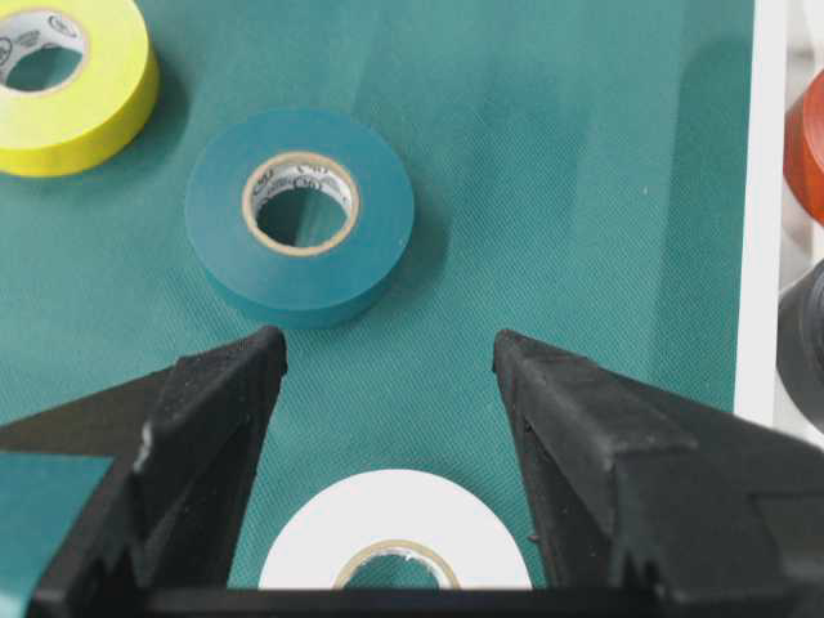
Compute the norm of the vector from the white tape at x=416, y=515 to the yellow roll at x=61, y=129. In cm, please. Estimated: 16.4 centimetres.
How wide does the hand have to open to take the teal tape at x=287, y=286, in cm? 7.1 centimetres or so.
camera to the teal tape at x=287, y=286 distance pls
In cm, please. About 25.2 centimetres.
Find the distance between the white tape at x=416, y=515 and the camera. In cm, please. Looks like 23.2 centimetres.
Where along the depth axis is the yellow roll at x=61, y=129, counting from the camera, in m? Looks like 0.265 metres.
